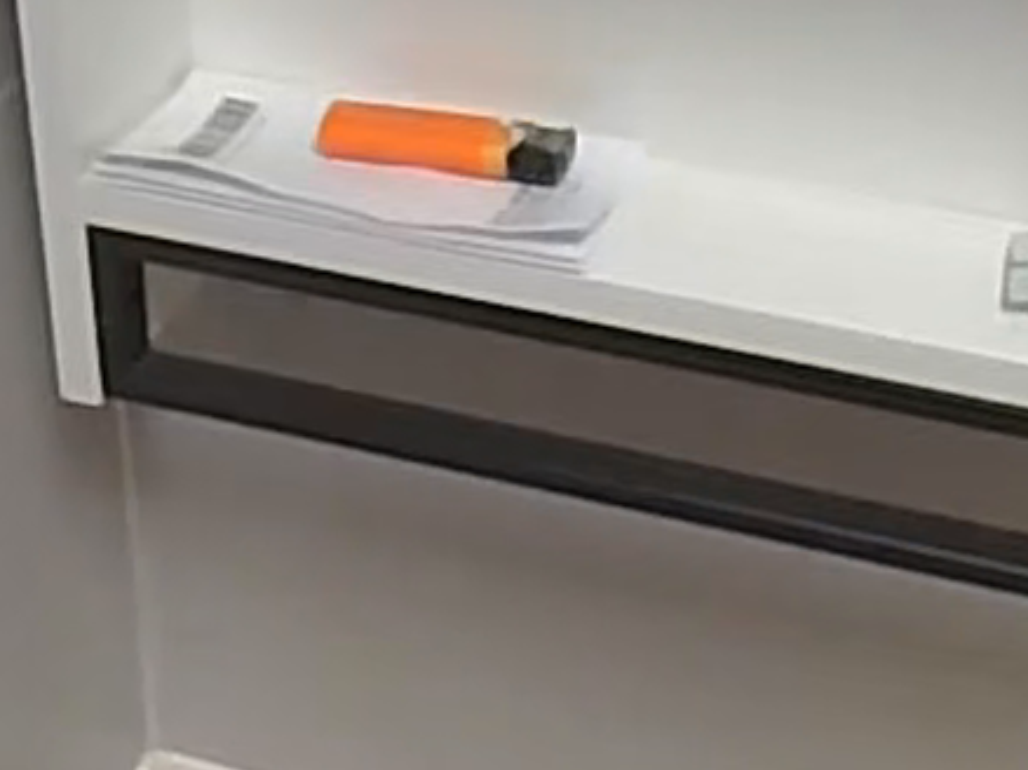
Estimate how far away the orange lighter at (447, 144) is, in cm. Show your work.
Endpoints: (318, 124), (575, 158)
True size ≈ 8.3 cm
Size in pixels = √((575 - 318)² + (158 - 124)²) = 259 px
Focal length ≈ 1830 px
Distance = focal length · true size / size in pixels = 1830 · 8.3 / 259 = 58.6 cm
